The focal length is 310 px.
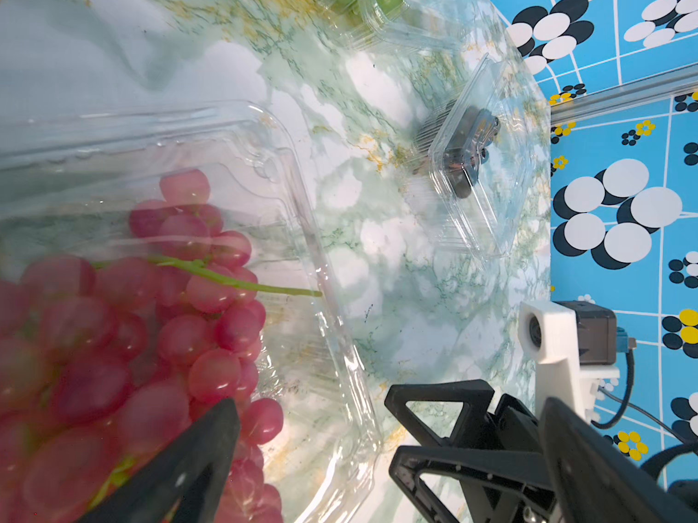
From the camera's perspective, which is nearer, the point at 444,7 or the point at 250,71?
the point at 250,71

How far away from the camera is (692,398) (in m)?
0.509

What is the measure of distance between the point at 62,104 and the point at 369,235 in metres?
0.184

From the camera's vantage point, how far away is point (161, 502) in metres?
0.075

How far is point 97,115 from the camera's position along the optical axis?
0.143 meters

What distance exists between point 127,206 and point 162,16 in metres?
0.090

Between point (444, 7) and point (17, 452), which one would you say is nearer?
point (17, 452)

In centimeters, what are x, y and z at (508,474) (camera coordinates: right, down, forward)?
(7.6, 9.5, 14.6)

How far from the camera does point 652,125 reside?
0.570m

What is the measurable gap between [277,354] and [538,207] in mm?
585

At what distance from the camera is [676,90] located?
1.760 ft

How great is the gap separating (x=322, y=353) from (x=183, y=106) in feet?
0.532

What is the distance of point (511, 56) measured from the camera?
483mm

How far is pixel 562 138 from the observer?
0.696 m

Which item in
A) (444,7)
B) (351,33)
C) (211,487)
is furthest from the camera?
(444,7)

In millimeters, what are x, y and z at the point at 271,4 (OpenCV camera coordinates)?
(-48, -154, 194)

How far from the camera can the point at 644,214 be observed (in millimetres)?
574

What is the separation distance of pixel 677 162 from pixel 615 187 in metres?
0.109

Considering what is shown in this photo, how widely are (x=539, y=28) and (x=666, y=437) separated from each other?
2.426 feet

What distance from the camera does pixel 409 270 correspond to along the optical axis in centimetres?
29.3

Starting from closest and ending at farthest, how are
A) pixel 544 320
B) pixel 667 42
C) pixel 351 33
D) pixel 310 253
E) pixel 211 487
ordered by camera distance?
pixel 211 487 < pixel 544 320 < pixel 310 253 < pixel 351 33 < pixel 667 42

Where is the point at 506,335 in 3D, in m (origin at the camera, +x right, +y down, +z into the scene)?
(0.246, 0.106, 0.461)

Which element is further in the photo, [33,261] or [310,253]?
[310,253]
